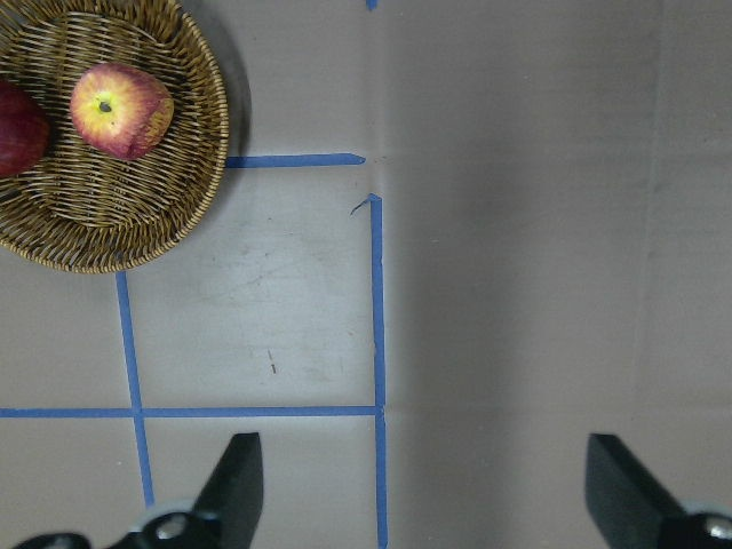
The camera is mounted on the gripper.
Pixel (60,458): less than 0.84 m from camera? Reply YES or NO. YES.
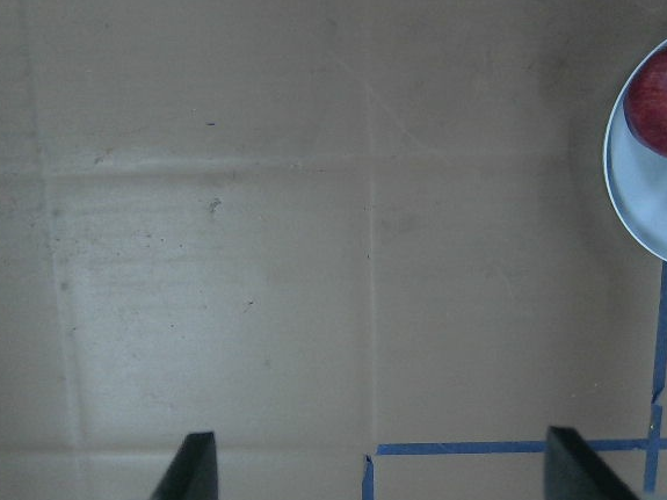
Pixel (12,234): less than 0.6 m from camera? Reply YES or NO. YES.
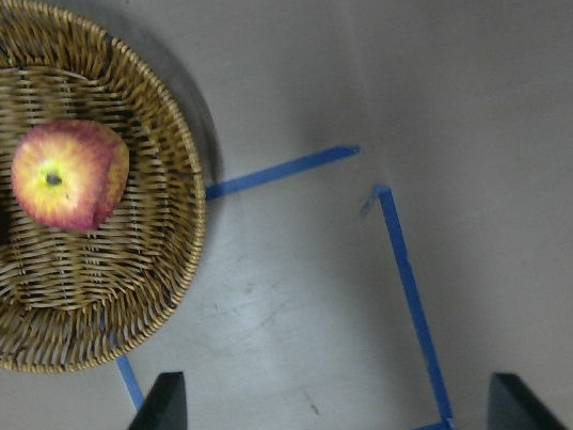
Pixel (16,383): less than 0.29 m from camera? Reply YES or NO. NO.
